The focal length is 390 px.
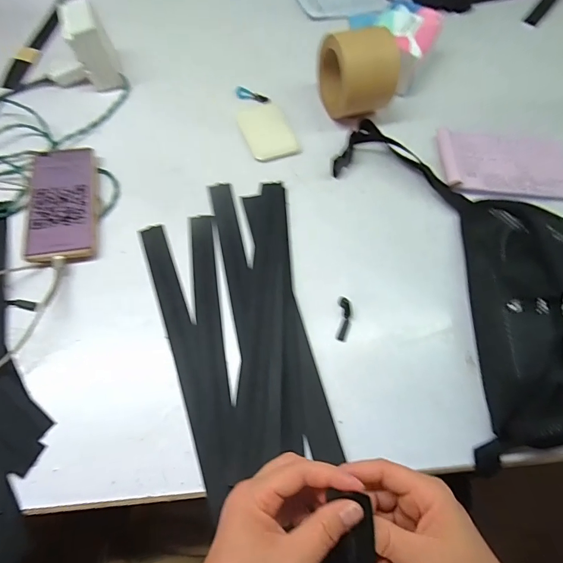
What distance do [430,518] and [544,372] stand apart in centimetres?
16.7

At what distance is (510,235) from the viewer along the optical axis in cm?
44.4

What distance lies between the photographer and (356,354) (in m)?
0.416

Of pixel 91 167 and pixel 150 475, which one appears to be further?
pixel 91 167

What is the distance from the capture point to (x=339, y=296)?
0.440 m

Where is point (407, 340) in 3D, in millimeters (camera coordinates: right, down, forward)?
(140, 65, 429)

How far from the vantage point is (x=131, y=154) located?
52.6cm

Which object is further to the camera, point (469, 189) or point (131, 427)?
point (469, 189)

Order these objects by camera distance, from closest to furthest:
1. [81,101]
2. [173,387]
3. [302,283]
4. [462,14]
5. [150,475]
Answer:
[150,475], [173,387], [302,283], [81,101], [462,14]

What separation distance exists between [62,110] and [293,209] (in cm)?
35.2

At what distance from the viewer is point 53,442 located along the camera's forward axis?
14.05 inches

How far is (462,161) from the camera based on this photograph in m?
0.537

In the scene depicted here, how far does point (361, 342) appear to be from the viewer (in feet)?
1.387

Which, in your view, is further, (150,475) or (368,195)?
(368,195)

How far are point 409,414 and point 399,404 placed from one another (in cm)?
1.4

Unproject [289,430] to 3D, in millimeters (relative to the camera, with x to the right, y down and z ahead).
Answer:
(8, 143, 370)

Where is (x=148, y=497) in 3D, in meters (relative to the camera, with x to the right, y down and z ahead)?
(-0.118, 0.191, 0.340)

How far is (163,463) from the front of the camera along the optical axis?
355mm

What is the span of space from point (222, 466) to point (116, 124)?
47.4 cm

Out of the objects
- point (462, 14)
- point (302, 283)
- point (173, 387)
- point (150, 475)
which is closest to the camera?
point (150, 475)

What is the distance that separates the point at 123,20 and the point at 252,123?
41.0 centimetres

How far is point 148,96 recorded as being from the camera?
58.1 centimetres

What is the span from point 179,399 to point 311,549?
0.190m
